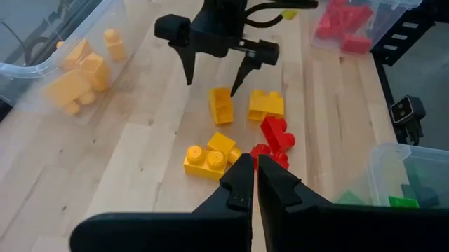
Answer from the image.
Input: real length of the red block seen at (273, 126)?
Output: That's around 6.8 centimetres.
